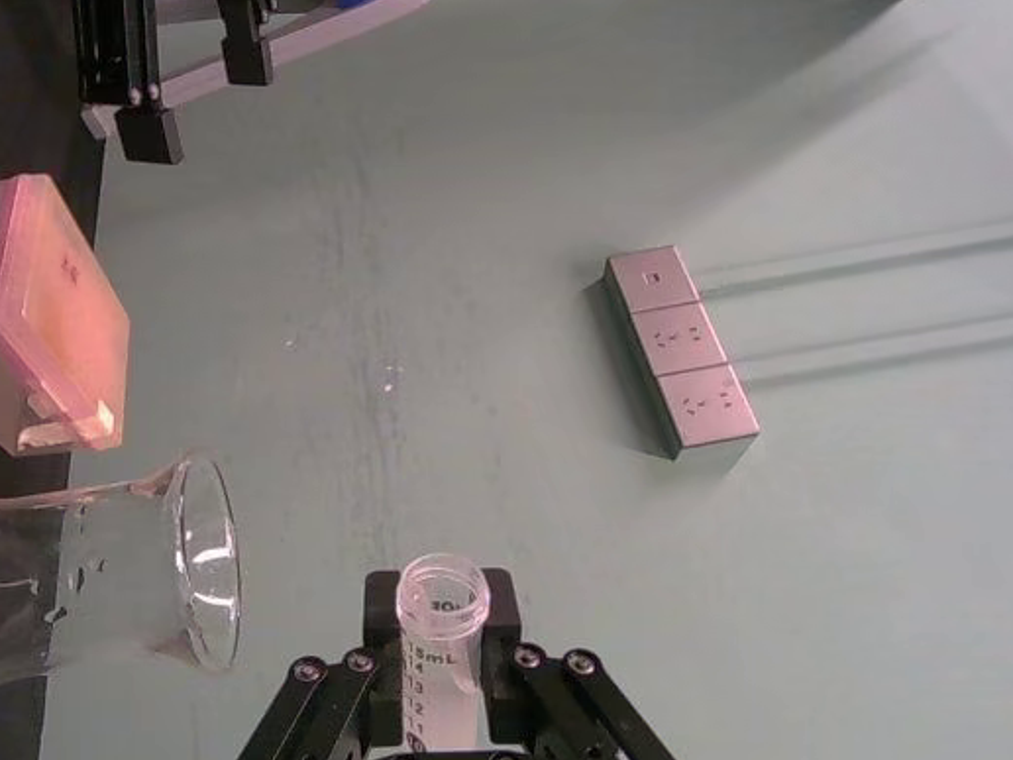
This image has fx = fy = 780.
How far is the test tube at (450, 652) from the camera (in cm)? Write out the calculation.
True size ≈ 1.4 cm
Edges: (403, 652), (479, 652)
Size in pixels = 479 - 403 = 76 px
Distance from the camera = focal length * true size / size in pixels = 780 * 1.4 / 76 = 14.4 cm
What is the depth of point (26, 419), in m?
0.365
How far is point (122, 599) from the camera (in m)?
0.135
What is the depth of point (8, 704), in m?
0.368
